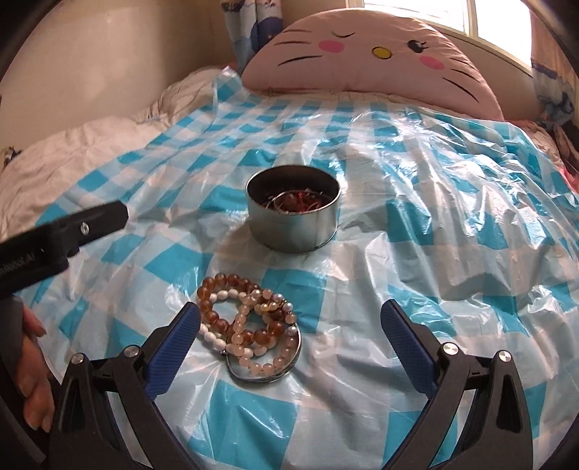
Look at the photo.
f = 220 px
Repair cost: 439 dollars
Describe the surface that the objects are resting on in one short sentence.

They are resting on a shiny, crinkled plastic sheet with a blue and white checked pattern.

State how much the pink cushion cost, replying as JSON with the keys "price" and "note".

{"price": null, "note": "The cushion's price can't be told from the photo."}

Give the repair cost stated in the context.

439 dollars

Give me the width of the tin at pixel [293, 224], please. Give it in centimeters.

8.8

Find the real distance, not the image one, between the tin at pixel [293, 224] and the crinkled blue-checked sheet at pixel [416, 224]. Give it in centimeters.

13.4

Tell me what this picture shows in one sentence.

A black gripper reaches over a crinkled checked sheet holding a round metal container and a pile of brown and white beads, with a pink cat-faced cushion in the background and part of a hand at the left edge.

